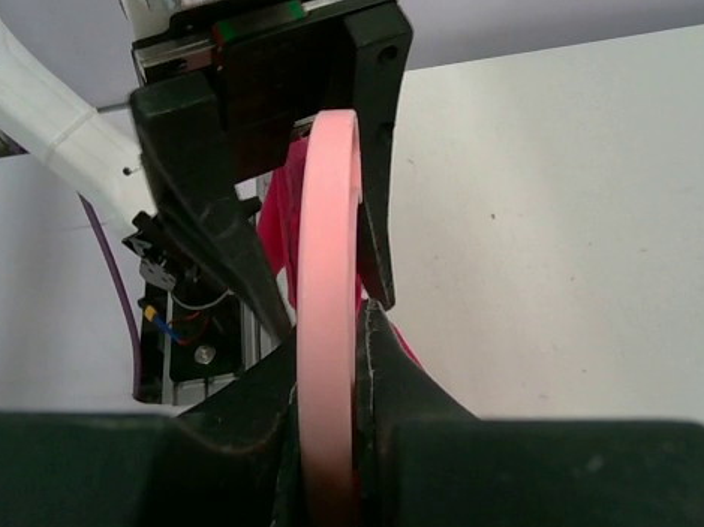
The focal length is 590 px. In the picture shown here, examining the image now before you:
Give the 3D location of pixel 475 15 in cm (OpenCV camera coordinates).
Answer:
(16.1, -32.2, 74.5)

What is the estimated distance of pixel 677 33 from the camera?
2.446 feet

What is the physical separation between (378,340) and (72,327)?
0.585 meters

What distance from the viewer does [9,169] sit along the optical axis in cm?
75.9

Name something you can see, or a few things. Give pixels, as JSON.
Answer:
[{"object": "pale-pink hanger", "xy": [331, 222]}]

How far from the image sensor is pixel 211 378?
1.831 feet

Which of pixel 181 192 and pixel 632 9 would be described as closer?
pixel 181 192

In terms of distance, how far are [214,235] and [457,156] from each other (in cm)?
51.6

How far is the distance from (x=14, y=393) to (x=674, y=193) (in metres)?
0.705

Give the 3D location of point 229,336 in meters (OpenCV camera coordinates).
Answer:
(-0.118, 0.070, 0.575)

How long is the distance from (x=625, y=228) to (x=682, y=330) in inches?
4.74

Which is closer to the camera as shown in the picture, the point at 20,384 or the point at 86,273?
the point at 20,384

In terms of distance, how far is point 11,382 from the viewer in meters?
0.590

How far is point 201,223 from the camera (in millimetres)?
200

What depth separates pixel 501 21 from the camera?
0.758 meters

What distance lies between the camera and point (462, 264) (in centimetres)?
59.8

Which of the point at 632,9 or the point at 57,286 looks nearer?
the point at 57,286

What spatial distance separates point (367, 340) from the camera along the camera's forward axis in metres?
0.113
